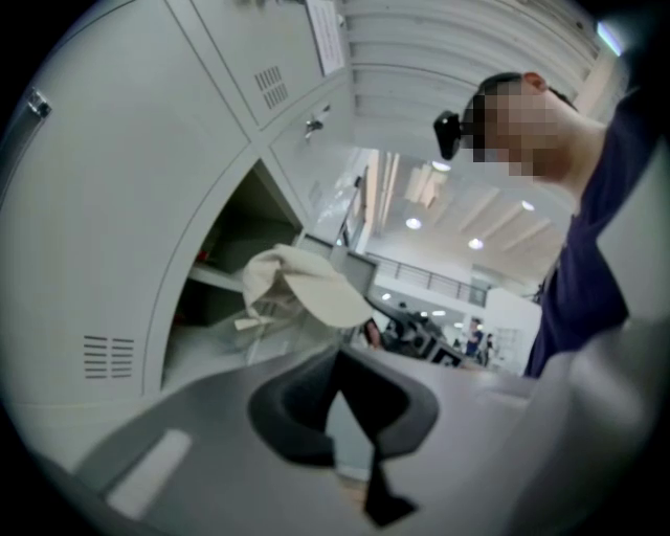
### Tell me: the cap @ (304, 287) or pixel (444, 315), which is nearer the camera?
Looks like the cap @ (304, 287).

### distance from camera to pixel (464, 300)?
It's about 13.3 ft away.

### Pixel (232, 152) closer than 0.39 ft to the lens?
no

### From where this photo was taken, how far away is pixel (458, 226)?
Its depth is about 13.0 ft.

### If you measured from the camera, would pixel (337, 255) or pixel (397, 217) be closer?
Pixel (337, 255).

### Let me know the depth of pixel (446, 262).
Depth: 14.5 ft.

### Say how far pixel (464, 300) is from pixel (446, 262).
They're about 4.4 ft apart.

